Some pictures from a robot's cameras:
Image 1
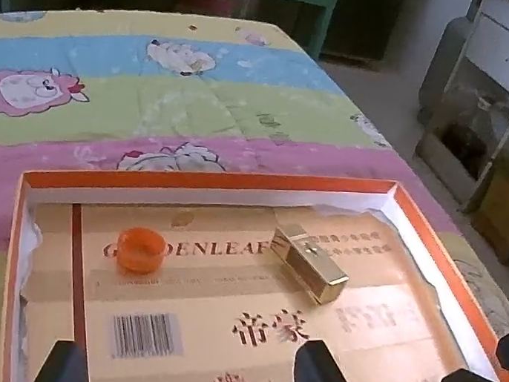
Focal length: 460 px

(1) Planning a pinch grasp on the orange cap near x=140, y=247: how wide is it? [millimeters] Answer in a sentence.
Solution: The estimated width of the orange cap near x=140, y=247 is 30 millimetres.
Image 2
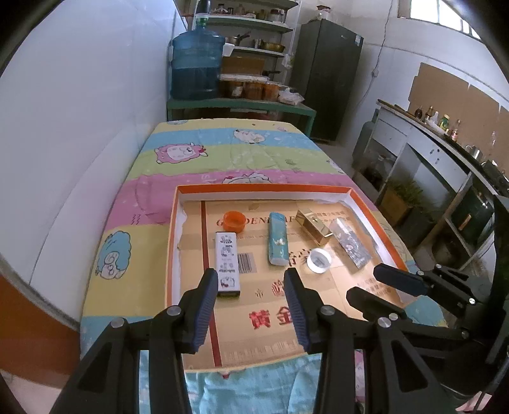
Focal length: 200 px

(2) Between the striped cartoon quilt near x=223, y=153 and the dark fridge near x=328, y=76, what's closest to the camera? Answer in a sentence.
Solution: Of the striped cartoon quilt near x=223, y=153 and the dark fridge near x=328, y=76, the one in front from the camera's view is the striped cartoon quilt.
